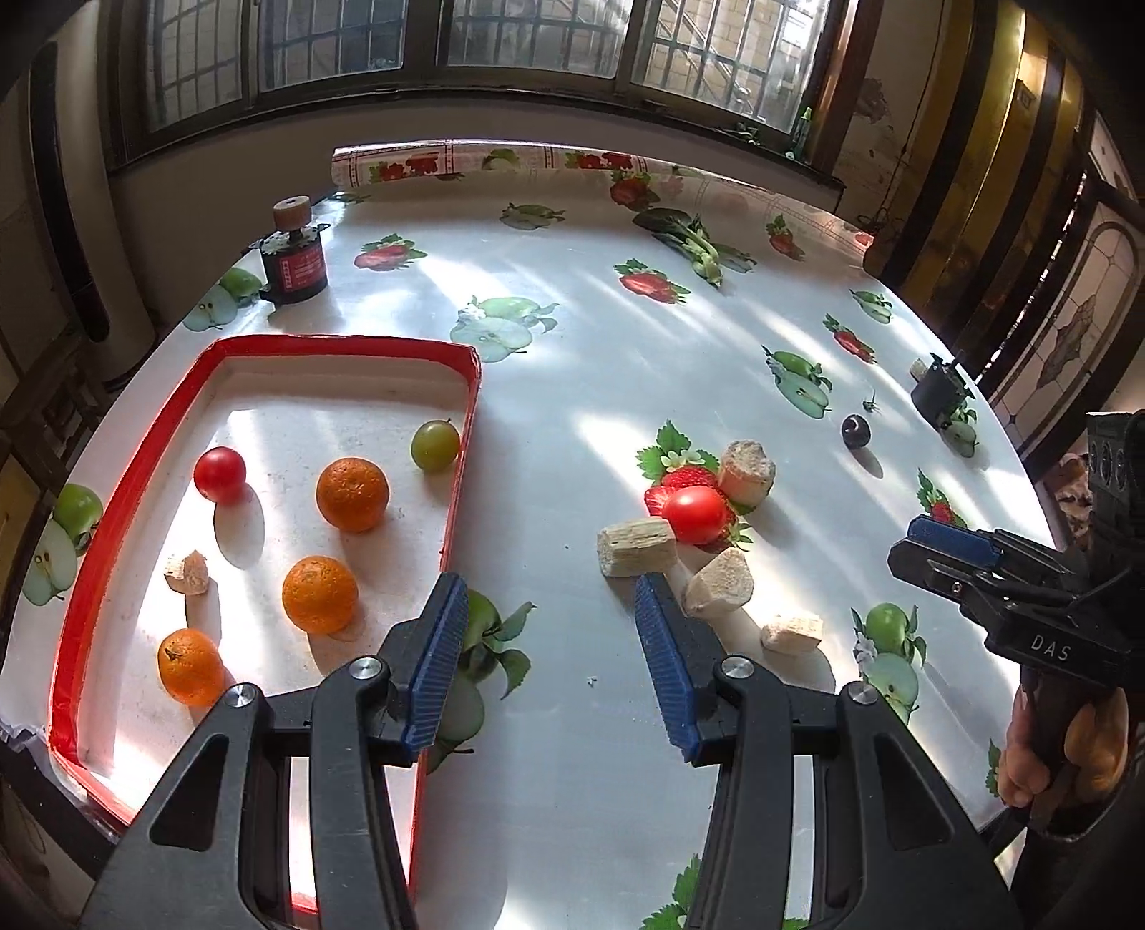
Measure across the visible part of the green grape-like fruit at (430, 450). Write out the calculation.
True span ≈ 2.9 cm
Endpoints: (416, 465), (454, 427)
Span in pixels = √((454 − 416)² + (465 − 427)²) = 54 px
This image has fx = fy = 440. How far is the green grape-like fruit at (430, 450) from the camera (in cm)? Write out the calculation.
Distance from the camera = focal length × true span / span in pixels = 440 × 2.9 / 54 = 23.6 cm
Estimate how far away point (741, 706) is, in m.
0.067
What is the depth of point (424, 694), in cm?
7.5
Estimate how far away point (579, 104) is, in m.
0.938
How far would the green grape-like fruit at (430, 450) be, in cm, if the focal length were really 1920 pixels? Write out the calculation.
Distance from the camera = focal length × true span / span in pixels = 1920 × 2.9 / 54 = 103.1 cm
